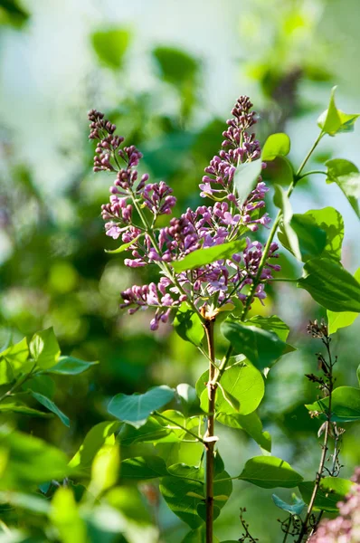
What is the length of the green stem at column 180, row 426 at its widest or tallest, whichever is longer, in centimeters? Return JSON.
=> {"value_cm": 3.6}
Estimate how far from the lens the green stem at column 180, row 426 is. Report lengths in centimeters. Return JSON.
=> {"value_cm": 59.4}
